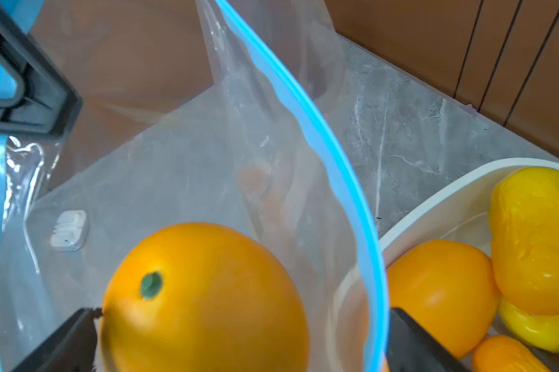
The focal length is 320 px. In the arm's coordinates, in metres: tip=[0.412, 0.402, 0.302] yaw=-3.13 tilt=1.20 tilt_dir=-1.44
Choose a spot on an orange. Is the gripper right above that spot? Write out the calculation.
Orange: pixel (203, 329)
Where the gripper would land: (241, 325)
Offset right in the image: about -0.008 m
Offset up in the image: about -0.004 m
Image right, in the arm's axes = (cos(yaw), sin(yaw)) = (cos(-3.13), sin(-3.13)) = (-1.000, -0.012)
Image up, in the arm's axes = (-sin(yaw), cos(yaw)) = (0.012, -1.000)
Move = offset right * image right + offset up * image up = -0.008 * (-1.000, -0.012) + (-0.004) * (0.012, -1.000) = (0.008, 0.004) m
Goal = tip + move = (0.412, 0.402) + (0.008, 0.004) = (0.420, 0.406) m
Length of the move = sqrt(0.008^2 + 0.004^2) = 0.009 m
Lined up (within 0.02 m)? 0.009 < 0.02, so yes
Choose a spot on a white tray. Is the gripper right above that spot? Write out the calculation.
White tray: pixel (483, 181)
Where the gripper would land: (241, 325)
Offset right in the image: about 0.182 m
Offset up in the image: about 0.153 m
Image right, in the arm's axes = (cos(yaw), sin(yaw)) = (cos(-3.13), sin(-3.13)) = (-1.000, -0.012)
Image up, in the arm's axes = (-sin(yaw), cos(yaw)) = (0.012, -1.000)
Move = offset right * image right + offset up * image up = 0.182 * (-1.000, -0.012) + 0.153 * (0.012, -1.000) = (-0.180, -0.155) m
Goal = tip + move = (0.412, 0.402) + (-0.180, -0.155) = (0.232, 0.247) m
Length of the move = sqrt((-0.180)^2 + (-0.155)^2) = 0.238 m
Lined up (within 0.02 m)? 0.238 >= 0.02, so no
